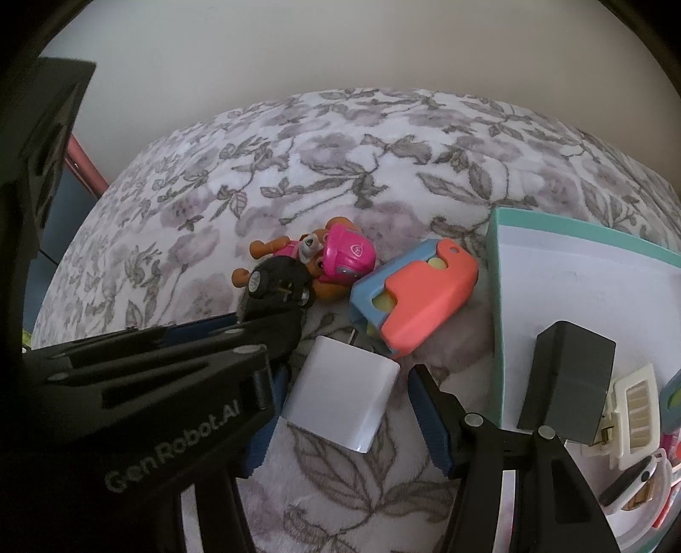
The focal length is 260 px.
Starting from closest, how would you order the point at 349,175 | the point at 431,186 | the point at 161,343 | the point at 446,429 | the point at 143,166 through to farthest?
the point at 446,429
the point at 161,343
the point at 431,186
the point at 349,175
the point at 143,166

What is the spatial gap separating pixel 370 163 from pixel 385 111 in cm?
12.0

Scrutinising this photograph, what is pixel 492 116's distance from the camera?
0.217 m

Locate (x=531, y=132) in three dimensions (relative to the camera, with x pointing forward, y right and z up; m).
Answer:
(0.194, 0.212, 0.190)

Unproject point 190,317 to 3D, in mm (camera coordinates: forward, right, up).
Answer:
(171, -115, -13)

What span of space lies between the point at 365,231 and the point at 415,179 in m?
0.063

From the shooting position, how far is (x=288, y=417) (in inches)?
4.03

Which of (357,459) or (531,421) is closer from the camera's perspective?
(531,421)

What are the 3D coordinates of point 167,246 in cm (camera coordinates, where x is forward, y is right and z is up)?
(22.0, -18.2, 5.5)

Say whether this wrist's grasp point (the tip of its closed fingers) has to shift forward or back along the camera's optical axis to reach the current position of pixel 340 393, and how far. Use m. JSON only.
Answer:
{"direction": "back", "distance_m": 0.026}

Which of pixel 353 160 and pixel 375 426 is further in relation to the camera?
pixel 353 160

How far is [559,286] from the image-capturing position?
0.122 meters

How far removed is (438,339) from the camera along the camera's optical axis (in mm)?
130

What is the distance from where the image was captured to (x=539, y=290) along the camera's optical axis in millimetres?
124

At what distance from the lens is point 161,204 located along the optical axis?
271mm

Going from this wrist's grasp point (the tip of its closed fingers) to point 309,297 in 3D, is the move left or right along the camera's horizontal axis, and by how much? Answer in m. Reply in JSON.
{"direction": "left", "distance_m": 0.019}

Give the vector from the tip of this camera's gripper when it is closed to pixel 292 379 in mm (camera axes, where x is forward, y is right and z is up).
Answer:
(6, -29, -6)

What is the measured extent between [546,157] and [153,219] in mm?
436

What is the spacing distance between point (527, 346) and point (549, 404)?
0.043m

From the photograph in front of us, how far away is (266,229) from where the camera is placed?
0.192m

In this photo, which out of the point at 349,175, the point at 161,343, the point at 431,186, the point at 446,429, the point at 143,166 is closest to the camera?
the point at 446,429

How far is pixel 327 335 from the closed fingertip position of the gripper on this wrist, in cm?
2.5

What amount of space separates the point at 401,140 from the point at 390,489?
0.890ft

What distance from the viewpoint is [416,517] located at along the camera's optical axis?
9.1cm

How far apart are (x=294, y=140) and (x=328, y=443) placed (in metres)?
0.290

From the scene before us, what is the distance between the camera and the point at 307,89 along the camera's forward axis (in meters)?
0.348

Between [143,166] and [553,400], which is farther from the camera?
[143,166]
